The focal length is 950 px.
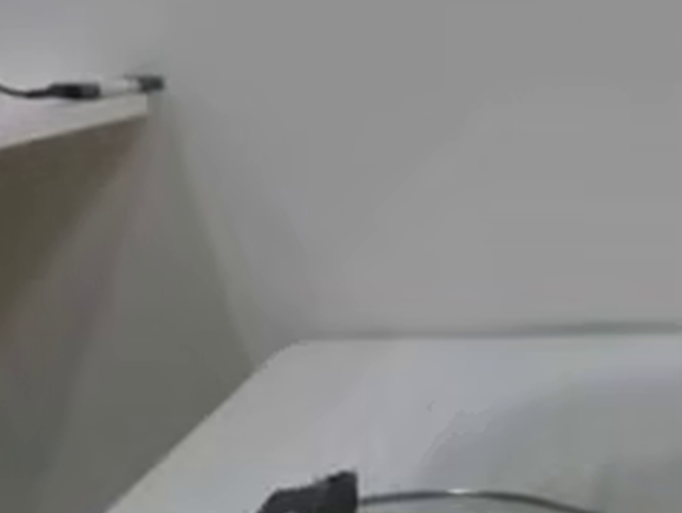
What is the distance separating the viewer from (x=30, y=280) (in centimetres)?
86.5

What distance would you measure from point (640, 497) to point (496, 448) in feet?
0.330

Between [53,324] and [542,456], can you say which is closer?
[542,456]

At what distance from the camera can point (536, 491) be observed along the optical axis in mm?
496

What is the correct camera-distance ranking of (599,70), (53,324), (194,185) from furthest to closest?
(53,324)
(194,185)
(599,70)

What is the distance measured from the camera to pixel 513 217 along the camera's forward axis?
2.333 feet

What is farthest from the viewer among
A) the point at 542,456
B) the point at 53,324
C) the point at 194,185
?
the point at 53,324

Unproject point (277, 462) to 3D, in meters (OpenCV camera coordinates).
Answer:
(-0.036, 0.124, 0.581)

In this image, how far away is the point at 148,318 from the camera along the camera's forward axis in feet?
2.747

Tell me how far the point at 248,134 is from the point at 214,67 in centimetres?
5.7

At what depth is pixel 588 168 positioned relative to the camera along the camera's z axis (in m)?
0.683

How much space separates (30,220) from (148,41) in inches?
7.52

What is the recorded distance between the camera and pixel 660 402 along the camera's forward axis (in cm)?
57.5

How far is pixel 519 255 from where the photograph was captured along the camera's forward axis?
2.352 ft

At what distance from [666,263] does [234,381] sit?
0.375m

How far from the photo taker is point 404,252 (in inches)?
29.45

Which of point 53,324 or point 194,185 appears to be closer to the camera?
point 194,185

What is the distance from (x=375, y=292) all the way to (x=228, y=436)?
19.2 cm

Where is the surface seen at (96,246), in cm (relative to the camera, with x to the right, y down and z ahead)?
(-20.0, -0.8, 83.6)

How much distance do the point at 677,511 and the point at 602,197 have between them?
28.9 cm

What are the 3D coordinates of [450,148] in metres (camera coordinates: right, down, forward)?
(0.084, -0.081, 0.714)

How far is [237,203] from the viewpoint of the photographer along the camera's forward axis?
2.571 feet

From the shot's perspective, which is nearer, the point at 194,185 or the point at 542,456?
the point at 542,456
